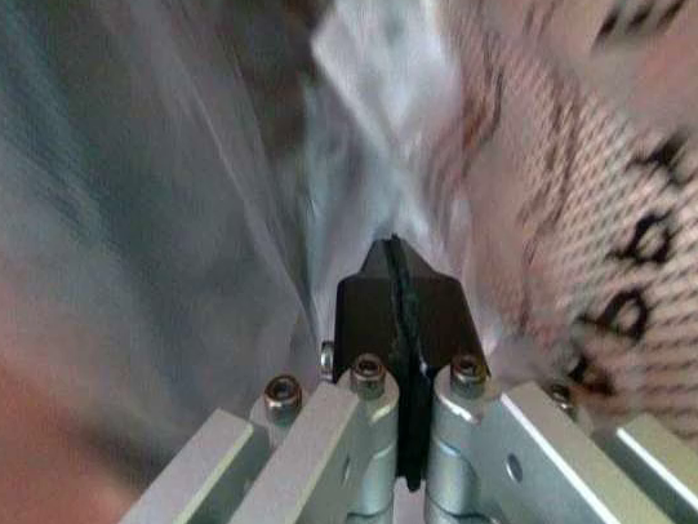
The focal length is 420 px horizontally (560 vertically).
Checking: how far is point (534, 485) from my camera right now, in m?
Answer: Depth: 0.07 meters.
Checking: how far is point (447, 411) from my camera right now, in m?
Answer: Depth: 0.09 meters.
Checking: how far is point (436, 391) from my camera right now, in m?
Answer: Depth: 0.09 meters.
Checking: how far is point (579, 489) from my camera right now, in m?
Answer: Depth: 0.06 meters.
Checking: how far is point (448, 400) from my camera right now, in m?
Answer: Depth: 0.09 meters.
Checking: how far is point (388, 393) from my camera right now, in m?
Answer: Depth: 0.09 meters.
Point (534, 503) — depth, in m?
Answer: About 0.07 meters.
